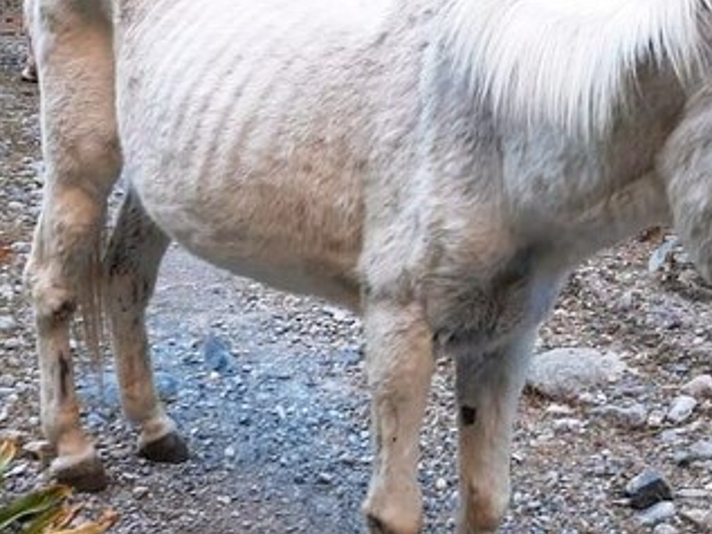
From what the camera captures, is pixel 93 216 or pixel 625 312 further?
pixel 625 312

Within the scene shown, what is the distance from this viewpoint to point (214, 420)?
4.39 metres

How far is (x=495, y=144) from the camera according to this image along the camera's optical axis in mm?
2354

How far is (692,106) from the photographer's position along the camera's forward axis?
2018 mm

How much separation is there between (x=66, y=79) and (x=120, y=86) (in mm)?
291

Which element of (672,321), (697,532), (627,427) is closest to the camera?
(697,532)

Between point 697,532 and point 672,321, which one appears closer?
point 697,532

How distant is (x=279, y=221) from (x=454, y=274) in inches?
23.4

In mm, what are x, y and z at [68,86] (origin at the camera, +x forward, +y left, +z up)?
(3652, 950, 603)

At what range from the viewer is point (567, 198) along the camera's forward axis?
223cm

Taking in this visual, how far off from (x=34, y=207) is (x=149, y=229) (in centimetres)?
318

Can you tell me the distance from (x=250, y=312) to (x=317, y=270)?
8.66 ft

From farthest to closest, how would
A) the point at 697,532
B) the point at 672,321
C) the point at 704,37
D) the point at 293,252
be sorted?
the point at 672,321 > the point at 697,532 > the point at 293,252 > the point at 704,37

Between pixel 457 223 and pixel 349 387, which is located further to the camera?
pixel 349 387

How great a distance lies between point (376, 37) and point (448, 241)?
0.65 metres

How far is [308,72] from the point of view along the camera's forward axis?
2808 mm

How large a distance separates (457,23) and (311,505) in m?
1.96

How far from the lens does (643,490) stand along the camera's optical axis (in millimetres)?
3707

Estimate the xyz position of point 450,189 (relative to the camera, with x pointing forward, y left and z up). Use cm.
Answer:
(240, -21, 17)

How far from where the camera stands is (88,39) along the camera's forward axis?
3.67 m

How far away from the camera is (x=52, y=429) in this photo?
390 cm

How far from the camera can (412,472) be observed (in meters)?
2.64

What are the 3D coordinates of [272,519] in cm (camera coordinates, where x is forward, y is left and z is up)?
(372, 28, -86)
